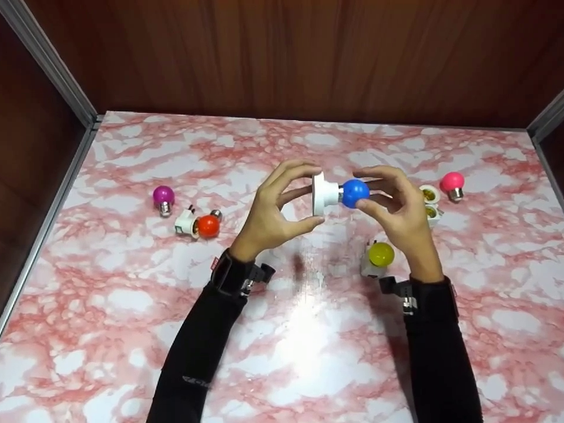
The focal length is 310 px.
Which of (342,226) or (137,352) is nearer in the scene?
(137,352)

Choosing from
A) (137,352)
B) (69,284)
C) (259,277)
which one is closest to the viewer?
(259,277)

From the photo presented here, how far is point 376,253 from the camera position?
549mm

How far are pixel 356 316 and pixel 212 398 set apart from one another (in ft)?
0.926

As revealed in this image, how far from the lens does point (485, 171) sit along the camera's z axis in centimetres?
74.1

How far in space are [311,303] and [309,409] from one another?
16.8 cm

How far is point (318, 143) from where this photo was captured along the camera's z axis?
2.545 ft

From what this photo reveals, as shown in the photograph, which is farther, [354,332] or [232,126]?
[232,126]

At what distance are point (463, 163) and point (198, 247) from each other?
2.125 ft

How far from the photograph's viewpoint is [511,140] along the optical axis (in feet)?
2.596

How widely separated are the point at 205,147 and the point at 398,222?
513 millimetres

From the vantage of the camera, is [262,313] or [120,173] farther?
[120,173]

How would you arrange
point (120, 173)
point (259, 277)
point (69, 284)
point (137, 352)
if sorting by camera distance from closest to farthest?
point (259, 277) < point (137, 352) < point (69, 284) < point (120, 173)

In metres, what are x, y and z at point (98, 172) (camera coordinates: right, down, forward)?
(-0.430, -0.091, 0.719)

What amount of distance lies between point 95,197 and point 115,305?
0.261 m

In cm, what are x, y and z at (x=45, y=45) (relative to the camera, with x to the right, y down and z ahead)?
(-50.5, -35.3, 65.6)

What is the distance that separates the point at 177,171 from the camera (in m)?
0.724

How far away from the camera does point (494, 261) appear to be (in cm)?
62.6

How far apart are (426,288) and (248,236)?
26.4 centimetres

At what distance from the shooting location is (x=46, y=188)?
2.424ft

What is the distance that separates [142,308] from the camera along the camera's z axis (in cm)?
56.9

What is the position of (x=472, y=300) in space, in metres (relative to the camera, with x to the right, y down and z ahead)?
(0.361, 0.168, 0.589)

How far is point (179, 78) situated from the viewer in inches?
29.37
